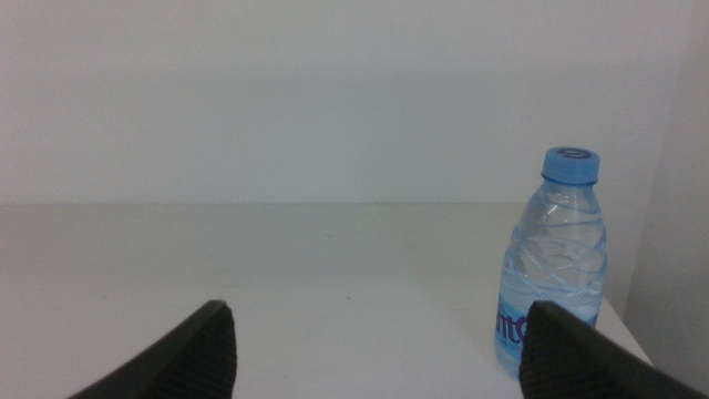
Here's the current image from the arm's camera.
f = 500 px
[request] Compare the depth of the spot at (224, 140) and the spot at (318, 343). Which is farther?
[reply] the spot at (224, 140)
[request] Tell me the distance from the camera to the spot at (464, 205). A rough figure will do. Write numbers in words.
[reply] twenty-six inches
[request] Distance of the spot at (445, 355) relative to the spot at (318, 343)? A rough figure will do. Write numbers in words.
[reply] four inches
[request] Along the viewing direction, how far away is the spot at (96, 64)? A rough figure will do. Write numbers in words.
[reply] twenty-four inches
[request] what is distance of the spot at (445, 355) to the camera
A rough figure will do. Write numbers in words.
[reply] fifteen inches
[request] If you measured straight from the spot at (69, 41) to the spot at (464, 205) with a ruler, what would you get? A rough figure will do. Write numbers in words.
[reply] twenty-one inches
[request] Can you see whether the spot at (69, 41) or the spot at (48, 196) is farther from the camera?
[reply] the spot at (48, 196)
